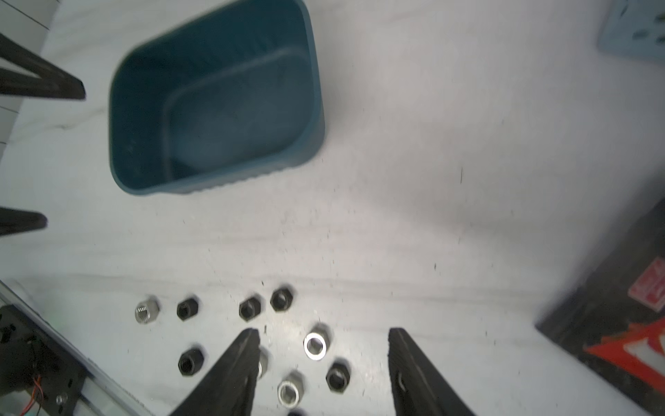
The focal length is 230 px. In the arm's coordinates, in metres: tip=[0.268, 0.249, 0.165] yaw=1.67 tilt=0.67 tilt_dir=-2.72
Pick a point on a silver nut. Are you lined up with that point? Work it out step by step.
Silver nut: at (146, 311)
Going straight down, the gripper lands at: (360, 286)
Error right in the picture: about -0.268 m
Error up in the picture: about -0.040 m
Picture right, in the arm's axes = (cos(yaw), sin(yaw)) = (cos(1.67), sin(1.67)) = (-0.099, 0.995)
Picture up, in the arm's axes = (-sin(yaw), cos(yaw)) = (-0.995, -0.099)
Move = error right * picture right + error up * picture up = -0.268 * (-0.099, 0.995) + (-0.040) * (-0.995, -0.099) = (0.066, -0.263) m
Target = tip + move = (0.268, 0.249) + (0.066, -0.263) = (0.334, -0.014) m
Distance to move = sqrt(0.066^2 + (-0.263)^2) = 0.271 m
Lined up (within 0.02 m)? 0.271 >= 0.02, so no
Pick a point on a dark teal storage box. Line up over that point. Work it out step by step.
Dark teal storage box: at (215, 107)
Going straight down, the gripper lands at: (360, 286)
Error right in the picture: about -0.186 m
Error up in the picture: about 0.205 m
Picture right, in the arm's axes = (cos(yaw), sin(yaw)) = (cos(1.67), sin(1.67)) = (-0.099, 0.995)
Picture up, in the arm's axes = (-sin(yaw), cos(yaw)) = (-0.995, -0.099)
Move = error right * picture right + error up * picture up = -0.186 * (-0.099, 0.995) + 0.205 * (-0.995, -0.099) = (-0.186, -0.205) m
Target = tip + move = (0.268, 0.249) + (-0.186, -0.205) = (0.082, 0.044) m
Distance to move = sqrt((-0.186)^2 + (-0.205)^2) = 0.277 m
Lined up before the move (within 0.02 m)? 0.277 >= 0.02, so no
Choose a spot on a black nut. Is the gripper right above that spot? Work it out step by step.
Black nut: at (190, 363)
Going straight down, the gripper lands at: (360, 286)
Error right in the picture: about -0.198 m
Error up in the picture: about -0.090 m
Picture right, in the arm's axes = (cos(yaw), sin(yaw)) = (cos(1.67), sin(1.67)) = (-0.099, 0.995)
Picture up, in the arm's axes = (-sin(yaw), cos(yaw)) = (-0.995, -0.099)
Move = error right * picture right + error up * picture up = -0.198 * (-0.099, 0.995) + (-0.090) * (-0.995, -0.099) = (0.109, -0.188) m
Target = tip + move = (0.268, 0.249) + (0.109, -0.188) = (0.377, 0.061) m
Distance to move = sqrt(0.109^2 + (-0.188)^2) = 0.217 m
Lined up (within 0.02 m)? 0.217 >= 0.02, so no
